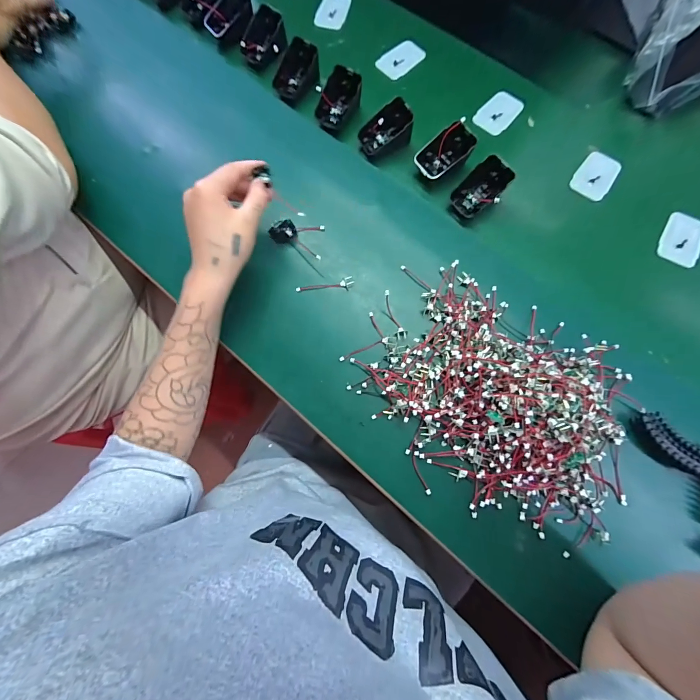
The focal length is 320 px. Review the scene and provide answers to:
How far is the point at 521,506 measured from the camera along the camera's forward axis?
322 mm

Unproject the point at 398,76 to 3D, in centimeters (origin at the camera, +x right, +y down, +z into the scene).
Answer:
(7.0, -39.5, 46.6)

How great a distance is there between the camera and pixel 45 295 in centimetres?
41.5

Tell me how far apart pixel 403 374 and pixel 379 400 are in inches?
1.54

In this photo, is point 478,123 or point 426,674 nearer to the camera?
point 426,674

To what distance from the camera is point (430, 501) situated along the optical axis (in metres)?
0.33

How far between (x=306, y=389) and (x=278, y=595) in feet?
0.64

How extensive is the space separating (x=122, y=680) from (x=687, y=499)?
1.590 feet

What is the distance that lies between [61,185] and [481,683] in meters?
0.57

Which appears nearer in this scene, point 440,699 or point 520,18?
point 440,699

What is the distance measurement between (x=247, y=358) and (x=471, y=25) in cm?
75.7

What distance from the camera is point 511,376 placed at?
31.8 cm

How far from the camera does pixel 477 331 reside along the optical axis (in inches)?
14.19

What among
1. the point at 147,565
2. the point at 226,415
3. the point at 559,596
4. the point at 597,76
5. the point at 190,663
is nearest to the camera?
the point at 190,663

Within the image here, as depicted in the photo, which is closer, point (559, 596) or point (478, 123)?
point (559, 596)

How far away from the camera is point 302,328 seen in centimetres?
38.3

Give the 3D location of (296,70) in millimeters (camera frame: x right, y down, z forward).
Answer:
(-73, -384, 444)

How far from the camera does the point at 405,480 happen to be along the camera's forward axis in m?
0.34

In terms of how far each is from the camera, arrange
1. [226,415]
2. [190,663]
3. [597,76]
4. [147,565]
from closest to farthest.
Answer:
[190,663]
[147,565]
[597,76]
[226,415]

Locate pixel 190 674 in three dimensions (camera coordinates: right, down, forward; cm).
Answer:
(-7.1, 14.5, 14.4)

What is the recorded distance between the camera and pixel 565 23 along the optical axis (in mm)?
534

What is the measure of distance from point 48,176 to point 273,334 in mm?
280

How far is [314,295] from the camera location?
0.39 m
